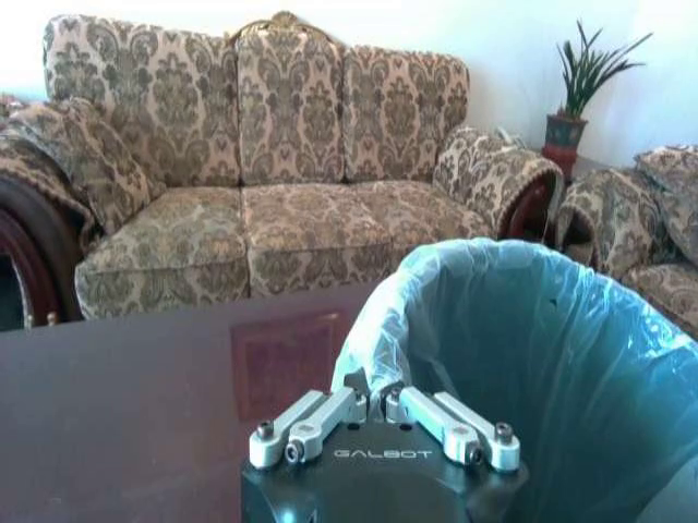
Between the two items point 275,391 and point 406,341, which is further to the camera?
point 275,391

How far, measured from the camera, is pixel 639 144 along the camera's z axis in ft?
9.373

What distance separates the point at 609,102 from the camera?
8.971 feet

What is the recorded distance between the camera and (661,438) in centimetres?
23.6

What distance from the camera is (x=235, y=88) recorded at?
1.646m

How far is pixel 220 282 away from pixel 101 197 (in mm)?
451

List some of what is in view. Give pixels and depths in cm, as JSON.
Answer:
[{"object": "bin", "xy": [524, 339], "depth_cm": 31.1}]

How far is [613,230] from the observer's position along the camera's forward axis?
1.418m

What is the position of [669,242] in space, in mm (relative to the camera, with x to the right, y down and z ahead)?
(1276, -61, 1412)

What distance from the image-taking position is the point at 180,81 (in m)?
1.549

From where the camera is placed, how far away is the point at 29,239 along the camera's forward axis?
1057 mm

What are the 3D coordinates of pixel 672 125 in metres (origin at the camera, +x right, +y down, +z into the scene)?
(2.487, -0.798, 2.729)

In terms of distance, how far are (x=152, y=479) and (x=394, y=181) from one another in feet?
5.170

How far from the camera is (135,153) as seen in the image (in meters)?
1.517

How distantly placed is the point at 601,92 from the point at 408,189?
196.6 cm

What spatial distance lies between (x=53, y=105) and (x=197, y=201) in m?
0.508

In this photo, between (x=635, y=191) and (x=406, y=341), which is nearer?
(x=406, y=341)

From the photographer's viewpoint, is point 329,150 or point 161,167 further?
point 329,150
